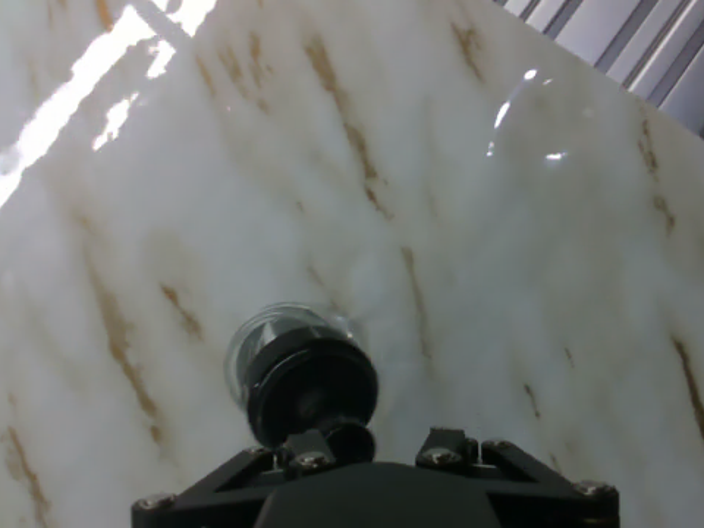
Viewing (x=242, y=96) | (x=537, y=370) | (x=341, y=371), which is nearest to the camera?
(x=341, y=371)

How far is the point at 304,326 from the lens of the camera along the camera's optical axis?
0.321 metres

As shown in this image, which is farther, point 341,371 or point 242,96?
point 242,96

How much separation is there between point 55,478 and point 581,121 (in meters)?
0.408

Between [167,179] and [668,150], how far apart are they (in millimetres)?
324

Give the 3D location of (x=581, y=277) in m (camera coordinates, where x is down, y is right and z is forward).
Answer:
(0.009, 0.146, 0.415)

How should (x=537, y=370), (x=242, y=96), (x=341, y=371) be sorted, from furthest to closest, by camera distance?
(x=242, y=96) → (x=537, y=370) → (x=341, y=371)

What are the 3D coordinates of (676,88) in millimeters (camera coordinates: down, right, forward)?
(-114, 211, 420)

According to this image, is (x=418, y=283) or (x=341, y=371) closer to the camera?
(x=341, y=371)

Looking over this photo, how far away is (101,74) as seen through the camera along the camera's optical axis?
44.9 cm

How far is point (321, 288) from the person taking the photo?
16.91 inches

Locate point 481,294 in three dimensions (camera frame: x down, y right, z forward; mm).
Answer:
(19, 83, 420)

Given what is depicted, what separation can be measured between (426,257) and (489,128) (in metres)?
0.094

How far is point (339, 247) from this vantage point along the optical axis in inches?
16.93

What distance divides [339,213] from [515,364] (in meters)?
0.148

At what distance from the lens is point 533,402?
0.413 meters

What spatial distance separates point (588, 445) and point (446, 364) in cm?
10.1

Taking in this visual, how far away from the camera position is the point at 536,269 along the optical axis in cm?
41.8

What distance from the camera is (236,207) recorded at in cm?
43.7

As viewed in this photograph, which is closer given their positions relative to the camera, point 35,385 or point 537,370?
point 537,370

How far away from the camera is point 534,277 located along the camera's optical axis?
418mm

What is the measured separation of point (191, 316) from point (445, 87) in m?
0.222

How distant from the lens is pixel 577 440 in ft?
1.341
